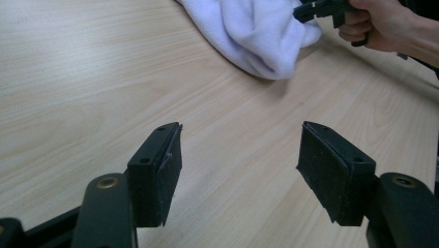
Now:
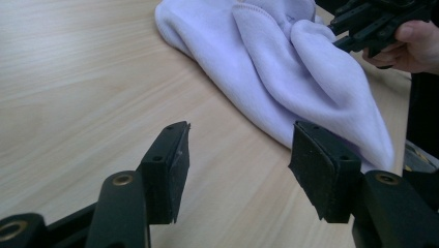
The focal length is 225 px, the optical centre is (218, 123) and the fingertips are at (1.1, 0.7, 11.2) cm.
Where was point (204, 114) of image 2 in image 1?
[239, 116]
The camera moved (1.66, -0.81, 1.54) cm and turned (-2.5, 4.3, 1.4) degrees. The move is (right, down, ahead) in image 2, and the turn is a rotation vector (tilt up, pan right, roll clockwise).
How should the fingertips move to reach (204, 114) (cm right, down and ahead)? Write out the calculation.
Match in image 1: (239, 116)
Lens distortion: small
Corrected for the turn = (239, 116) rotated by (2.5, -4.3, -1.4) degrees = (222, 106)
Disparity in x = 222 - 204 = 18 px
Pixels from centre = 222 - 218 = 4 px
Depth = (focal length * move right - pixels from centre * move ahead) / disparity = (225 * 1.66 - 4 * 1.54) / 18 = (373.5 - 6.16) / 18 = 367.34 / 18 = 20.4 cm
Right of the camera = (x - centre x) * depth / focal length = (204 - 218) * 20.4 / 225 = -1.3 cm
Down from the camera = (y - centre y) * depth / focal length = (114 - 123) * 20.4 / 225 = -0.8 cm
Offset = (right, down, depth) - fingertips = (-1.3, -0.8, 20.4) - (1.1, 0.7, 11.2) = (-2.4, -1.5, 9.2) cm
If I closed now, would that point be between the fingertips? no
